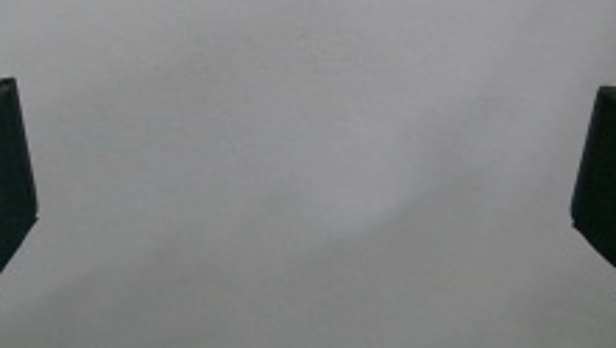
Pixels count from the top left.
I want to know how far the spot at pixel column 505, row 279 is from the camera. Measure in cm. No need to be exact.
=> Approximately 13 cm
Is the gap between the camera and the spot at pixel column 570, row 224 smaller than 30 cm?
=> Yes
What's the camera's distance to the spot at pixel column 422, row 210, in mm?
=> Approximately 139 mm
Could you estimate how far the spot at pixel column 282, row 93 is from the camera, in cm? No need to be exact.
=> Approximately 15 cm
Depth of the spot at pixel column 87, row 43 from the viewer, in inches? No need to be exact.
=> Approximately 6 in
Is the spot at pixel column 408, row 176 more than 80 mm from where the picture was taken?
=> Yes
